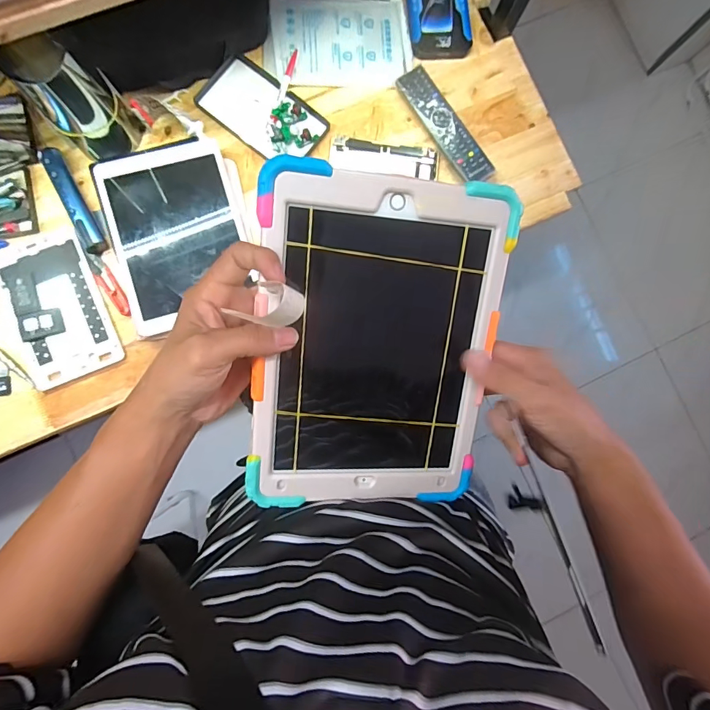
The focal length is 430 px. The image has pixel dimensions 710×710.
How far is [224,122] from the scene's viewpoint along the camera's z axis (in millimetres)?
628

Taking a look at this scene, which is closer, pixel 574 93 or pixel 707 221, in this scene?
pixel 707 221

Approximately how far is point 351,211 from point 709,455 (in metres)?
1.541

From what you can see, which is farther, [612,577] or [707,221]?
[707,221]

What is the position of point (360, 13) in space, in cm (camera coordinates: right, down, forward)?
(0.9, -51.2, 64.6)

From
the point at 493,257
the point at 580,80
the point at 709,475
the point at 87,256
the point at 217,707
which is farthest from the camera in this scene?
the point at 580,80

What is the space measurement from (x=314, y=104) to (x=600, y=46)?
1.265 m

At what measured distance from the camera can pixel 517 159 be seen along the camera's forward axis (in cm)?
66.8

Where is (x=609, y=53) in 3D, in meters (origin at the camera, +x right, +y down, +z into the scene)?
(0.801, -0.950, 1.355)

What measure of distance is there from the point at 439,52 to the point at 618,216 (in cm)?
109.8

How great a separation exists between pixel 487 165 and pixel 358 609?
61.6cm

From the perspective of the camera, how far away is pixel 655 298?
1365 mm

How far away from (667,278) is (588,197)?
0.392m

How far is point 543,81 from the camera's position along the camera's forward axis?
150.5 centimetres

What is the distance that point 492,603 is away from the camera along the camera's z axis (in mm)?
286

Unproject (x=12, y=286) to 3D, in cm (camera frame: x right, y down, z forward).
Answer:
(-47.3, -9.5, 59.5)

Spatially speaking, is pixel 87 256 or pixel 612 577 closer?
pixel 612 577

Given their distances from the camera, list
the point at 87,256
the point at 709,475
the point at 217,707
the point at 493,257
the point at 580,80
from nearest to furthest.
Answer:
the point at 217,707 → the point at 493,257 → the point at 87,256 → the point at 709,475 → the point at 580,80

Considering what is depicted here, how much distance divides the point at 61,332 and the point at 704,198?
1.708m

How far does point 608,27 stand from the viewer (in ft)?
4.366

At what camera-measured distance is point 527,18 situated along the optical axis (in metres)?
1.440

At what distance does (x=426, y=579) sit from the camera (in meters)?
0.279

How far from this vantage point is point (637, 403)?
1.372 m
